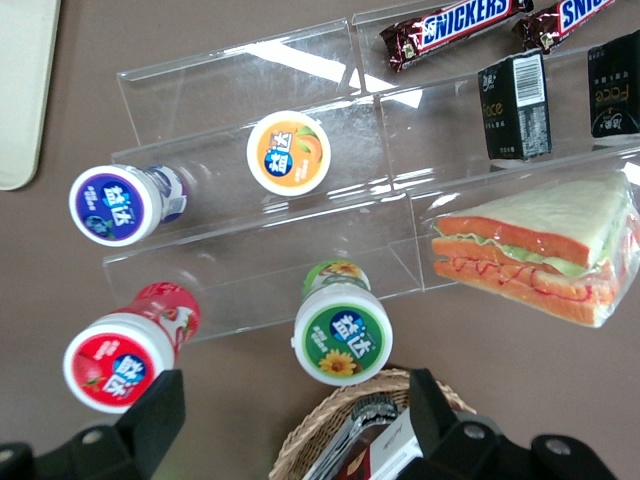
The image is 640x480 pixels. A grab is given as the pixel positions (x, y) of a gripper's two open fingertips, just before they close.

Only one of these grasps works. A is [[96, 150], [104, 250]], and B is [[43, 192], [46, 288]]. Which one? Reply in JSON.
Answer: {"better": "A", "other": "misses"}

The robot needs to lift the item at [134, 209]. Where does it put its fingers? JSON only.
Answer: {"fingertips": [[116, 151], [145, 251]]}

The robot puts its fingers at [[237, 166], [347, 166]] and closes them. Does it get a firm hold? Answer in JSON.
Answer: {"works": true}

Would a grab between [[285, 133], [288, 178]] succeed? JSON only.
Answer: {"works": false, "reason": "too_narrow"}

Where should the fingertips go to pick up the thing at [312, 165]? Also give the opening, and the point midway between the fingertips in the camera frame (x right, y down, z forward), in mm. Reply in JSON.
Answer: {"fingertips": [[276, 205], [309, 104]], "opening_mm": 76, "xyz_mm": [-23, -62, 280]}

